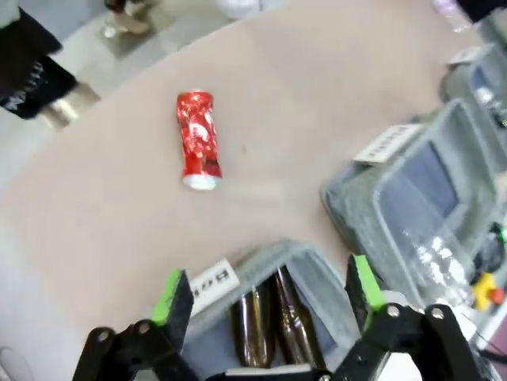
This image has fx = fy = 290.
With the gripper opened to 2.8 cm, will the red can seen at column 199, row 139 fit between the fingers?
No

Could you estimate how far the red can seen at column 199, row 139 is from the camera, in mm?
Roughly 352 mm

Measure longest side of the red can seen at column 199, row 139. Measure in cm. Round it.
Roughly 13 cm

